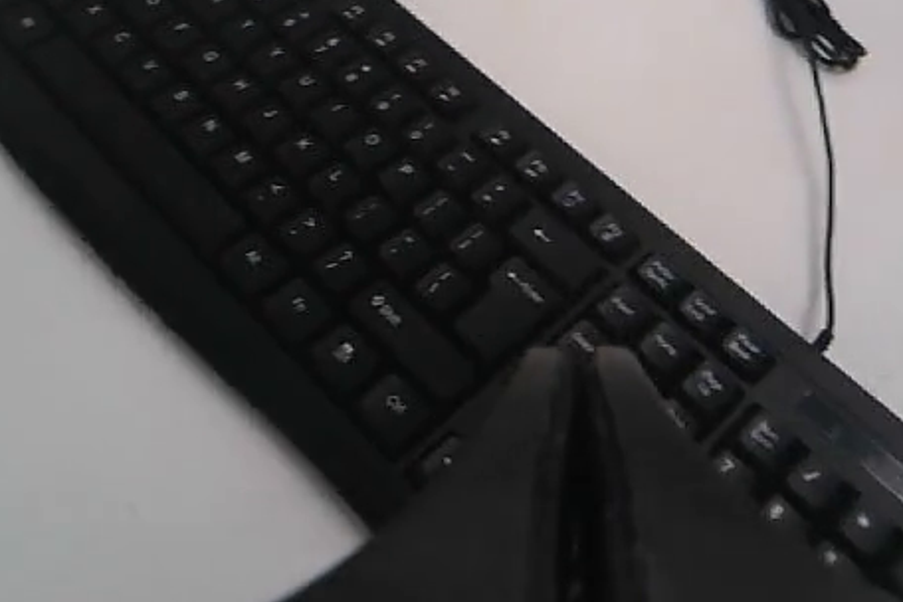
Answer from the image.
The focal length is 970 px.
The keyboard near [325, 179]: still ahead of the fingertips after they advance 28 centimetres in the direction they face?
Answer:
No.
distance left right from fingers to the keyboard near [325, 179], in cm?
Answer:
8.1 centimetres left.
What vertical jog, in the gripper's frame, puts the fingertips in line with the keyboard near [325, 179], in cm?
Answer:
4.0 centimetres down.
